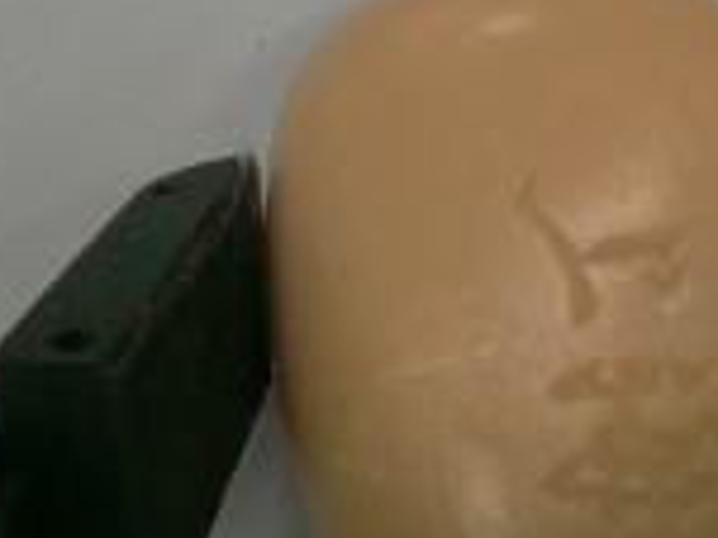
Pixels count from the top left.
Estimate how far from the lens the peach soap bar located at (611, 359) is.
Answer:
8 cm
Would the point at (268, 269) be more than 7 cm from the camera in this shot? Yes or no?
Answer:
Yes
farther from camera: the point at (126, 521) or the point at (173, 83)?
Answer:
The point at (173, 83)
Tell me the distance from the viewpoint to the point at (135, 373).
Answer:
7 cm
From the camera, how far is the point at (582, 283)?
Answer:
8 cm
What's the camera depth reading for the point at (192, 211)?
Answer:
9 cm
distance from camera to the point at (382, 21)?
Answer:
9 cm
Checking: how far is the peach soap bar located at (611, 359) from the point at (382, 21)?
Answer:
4 cm
